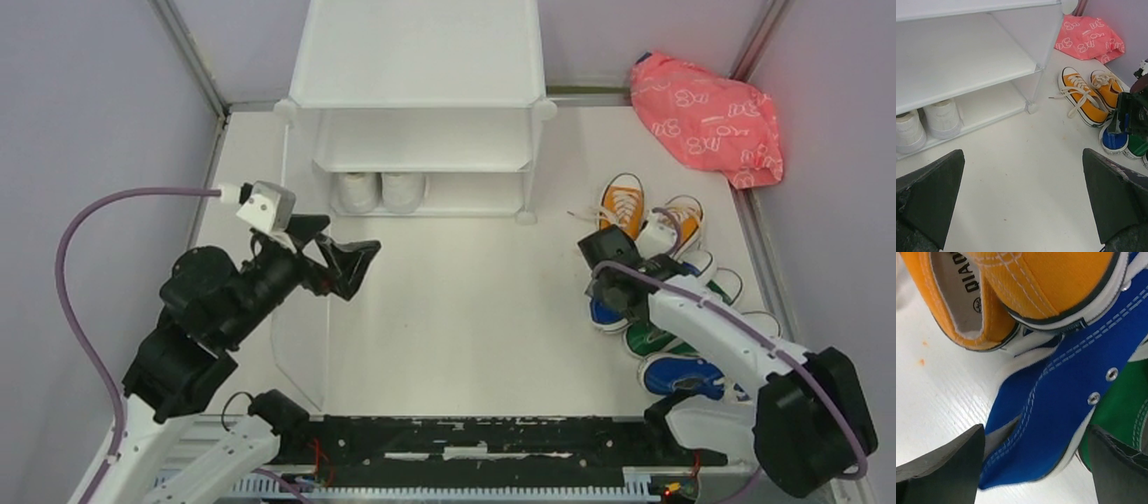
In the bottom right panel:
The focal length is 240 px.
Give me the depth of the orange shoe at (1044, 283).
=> Close to 9.4 cm.
